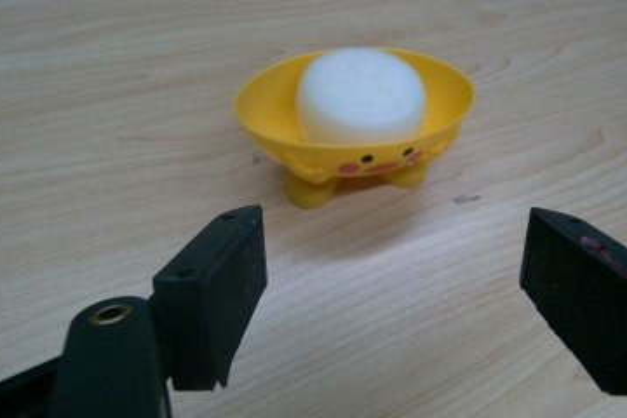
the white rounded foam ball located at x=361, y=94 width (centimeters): 6
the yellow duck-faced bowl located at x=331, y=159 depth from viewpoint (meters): 0.17
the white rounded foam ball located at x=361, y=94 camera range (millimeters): 179
